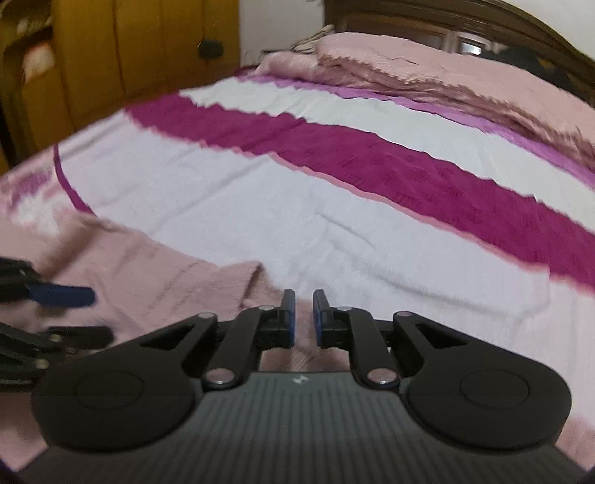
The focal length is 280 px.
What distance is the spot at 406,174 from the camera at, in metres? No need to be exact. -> Around 0.35m
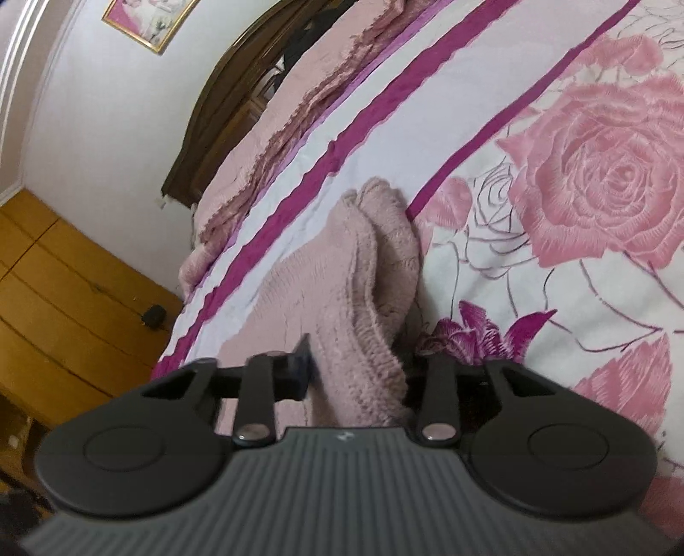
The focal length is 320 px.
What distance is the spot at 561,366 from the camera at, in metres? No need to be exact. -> Around 0.08m
